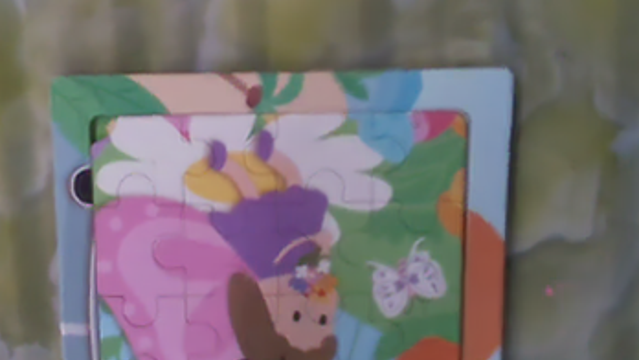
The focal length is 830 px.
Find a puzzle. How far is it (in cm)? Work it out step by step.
Position in the image: (289, 228)
Endpoints: (87, 278), (502, 272)
Size in pixels = sqrt((502 - 87)**2 + (278 - 272)**2) = 415 px
Real size ~ 14.0 cm
Distance = focal length * real size / size in pixels = 830 * 14.0 / 415 = 28.0 cm
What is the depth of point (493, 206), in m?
0.277
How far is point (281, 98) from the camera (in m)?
0.271
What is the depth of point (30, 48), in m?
0.275
